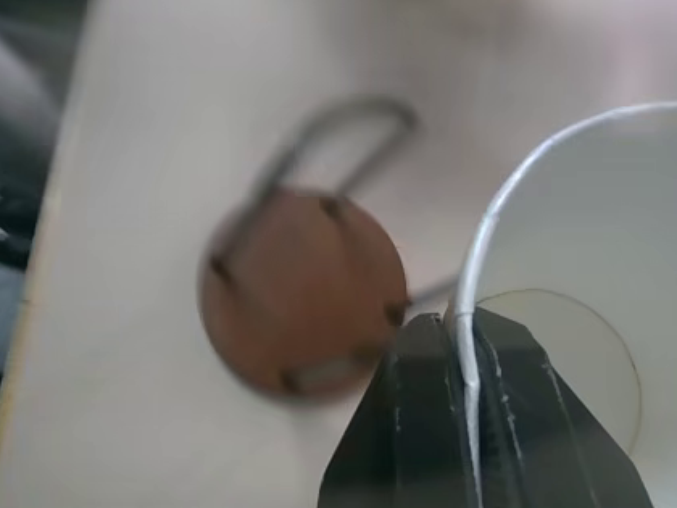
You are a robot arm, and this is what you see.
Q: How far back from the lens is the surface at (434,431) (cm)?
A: I'd estimate 6 centimeters.
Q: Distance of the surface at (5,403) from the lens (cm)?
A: Somewhere near 28 centimeters.
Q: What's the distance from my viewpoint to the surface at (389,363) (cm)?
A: Close to 7 centimeters.
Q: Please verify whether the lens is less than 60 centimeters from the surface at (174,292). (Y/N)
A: Y
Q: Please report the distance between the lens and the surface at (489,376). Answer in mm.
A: The depth is 70 millimeters.
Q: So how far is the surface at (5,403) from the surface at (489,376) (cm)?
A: My estimate is 26 centimeters.
